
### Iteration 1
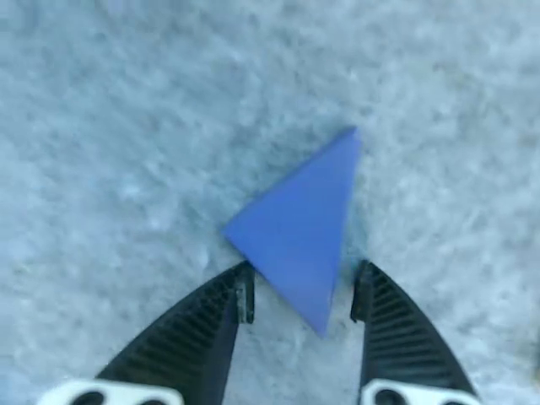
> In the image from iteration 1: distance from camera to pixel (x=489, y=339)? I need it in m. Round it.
0.13

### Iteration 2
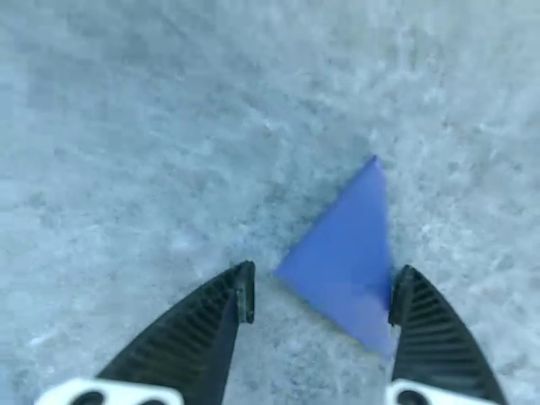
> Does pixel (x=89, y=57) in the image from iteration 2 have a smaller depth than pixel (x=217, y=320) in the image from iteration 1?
no
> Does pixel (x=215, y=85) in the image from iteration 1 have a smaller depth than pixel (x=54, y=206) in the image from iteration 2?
yes
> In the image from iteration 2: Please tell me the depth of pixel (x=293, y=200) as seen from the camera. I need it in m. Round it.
0.12
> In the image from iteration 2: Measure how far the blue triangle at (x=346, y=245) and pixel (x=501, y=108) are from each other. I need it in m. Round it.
0.06
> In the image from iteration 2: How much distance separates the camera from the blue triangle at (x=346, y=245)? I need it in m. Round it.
0.11
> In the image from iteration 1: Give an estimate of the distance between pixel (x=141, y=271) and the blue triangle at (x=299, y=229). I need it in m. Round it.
0.05
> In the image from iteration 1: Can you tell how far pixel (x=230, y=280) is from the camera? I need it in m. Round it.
0.11
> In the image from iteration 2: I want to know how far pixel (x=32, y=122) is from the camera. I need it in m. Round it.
0.12
